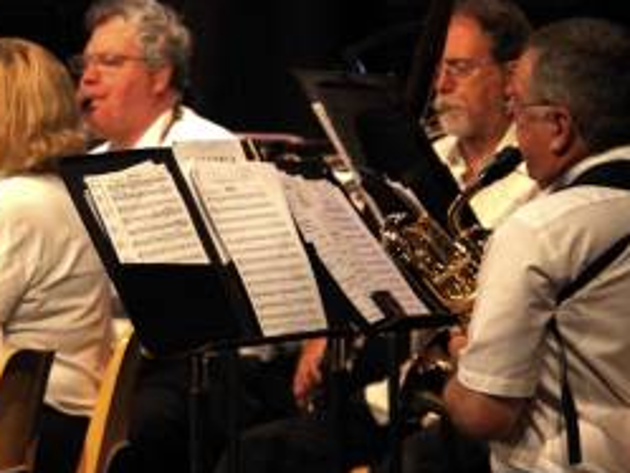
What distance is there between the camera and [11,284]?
482 inches

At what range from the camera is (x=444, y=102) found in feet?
44.7

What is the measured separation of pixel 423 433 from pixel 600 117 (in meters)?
3.11

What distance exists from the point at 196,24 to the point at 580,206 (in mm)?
9628

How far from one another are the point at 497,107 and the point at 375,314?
4.20 metres

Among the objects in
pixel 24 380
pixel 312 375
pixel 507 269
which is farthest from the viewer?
pixel 312 375

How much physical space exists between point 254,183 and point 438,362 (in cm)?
110

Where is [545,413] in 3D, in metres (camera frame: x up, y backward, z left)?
(-0.29, -9.14, -0.38)

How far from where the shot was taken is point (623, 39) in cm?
937

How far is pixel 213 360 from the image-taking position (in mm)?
12269

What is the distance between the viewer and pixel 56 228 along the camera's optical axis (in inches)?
484

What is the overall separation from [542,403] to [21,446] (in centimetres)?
213

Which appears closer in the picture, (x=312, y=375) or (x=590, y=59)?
(x=590, y=59)

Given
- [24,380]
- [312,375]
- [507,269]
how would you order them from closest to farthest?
[507,269], [24,380], [312,375]

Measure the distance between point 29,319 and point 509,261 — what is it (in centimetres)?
353

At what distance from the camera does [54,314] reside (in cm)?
1236

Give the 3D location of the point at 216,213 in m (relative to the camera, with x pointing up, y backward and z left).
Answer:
(0.04, -9.21, 0.17)

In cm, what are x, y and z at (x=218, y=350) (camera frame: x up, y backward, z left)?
(-19, -931, 16)

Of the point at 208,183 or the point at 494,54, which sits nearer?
the point at 208,183

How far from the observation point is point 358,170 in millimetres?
10125

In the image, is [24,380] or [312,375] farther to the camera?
[312,375]

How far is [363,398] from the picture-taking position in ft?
44.7

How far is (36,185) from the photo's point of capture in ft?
40.5
